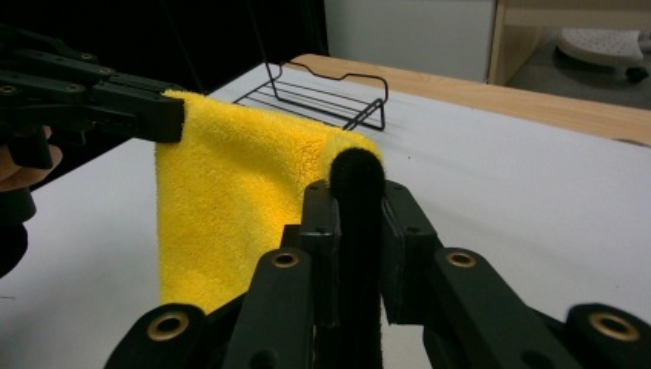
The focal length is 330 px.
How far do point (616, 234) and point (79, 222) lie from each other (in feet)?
1.703

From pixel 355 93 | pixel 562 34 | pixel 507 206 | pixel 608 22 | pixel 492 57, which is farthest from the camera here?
pixel 562 34

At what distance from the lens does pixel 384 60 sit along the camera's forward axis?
5.519 ft

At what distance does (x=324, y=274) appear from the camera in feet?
0.244

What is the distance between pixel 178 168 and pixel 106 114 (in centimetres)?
4.0

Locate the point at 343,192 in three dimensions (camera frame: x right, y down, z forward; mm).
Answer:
(5, 2, 90)

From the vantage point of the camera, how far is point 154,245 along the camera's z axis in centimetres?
33.1

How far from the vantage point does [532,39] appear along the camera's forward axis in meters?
1.563

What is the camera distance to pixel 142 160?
1.517 ft

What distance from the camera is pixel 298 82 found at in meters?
0.553

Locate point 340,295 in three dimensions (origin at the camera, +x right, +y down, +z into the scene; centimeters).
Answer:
(0.4, 3.0, 8.9)

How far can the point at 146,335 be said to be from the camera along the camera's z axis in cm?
5.2

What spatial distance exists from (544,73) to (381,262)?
1829 millimetres

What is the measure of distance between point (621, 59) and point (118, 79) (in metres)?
1.791

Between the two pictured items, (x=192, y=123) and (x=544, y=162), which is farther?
(x=544, y=162)

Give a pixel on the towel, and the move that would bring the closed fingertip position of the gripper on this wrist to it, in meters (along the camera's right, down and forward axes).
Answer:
[231, 191], offset (-0.056, -0.003, 0.054)

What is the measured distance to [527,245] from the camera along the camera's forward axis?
9.88 inches

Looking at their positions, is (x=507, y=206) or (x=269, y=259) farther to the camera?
(x=507, y=206)
